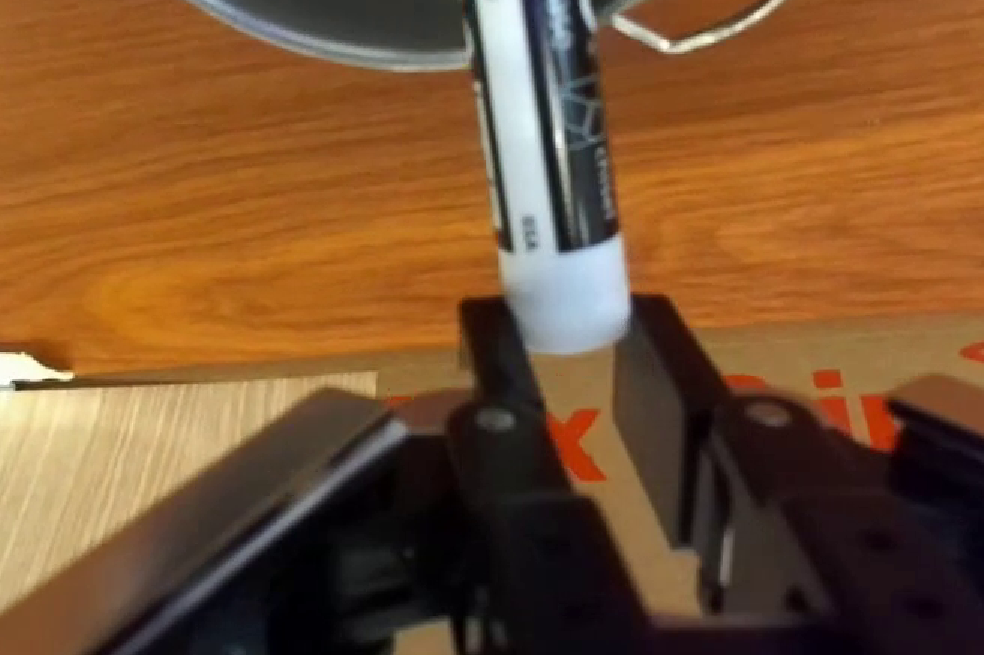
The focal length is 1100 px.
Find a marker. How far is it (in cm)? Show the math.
Pixel: (531, 6)
Opposite edges: (466, 34), (593, 16)
Span in the image = √((593 - 466)² + (34 - 16)²) = 128 px
Real span ≈ 1.7 cm
Depth = focal length × real span / span in the image = 1100 × 1.7 / 128 = 14.6 cm
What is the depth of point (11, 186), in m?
0.309
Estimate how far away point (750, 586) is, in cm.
11.5
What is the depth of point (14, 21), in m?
0.264
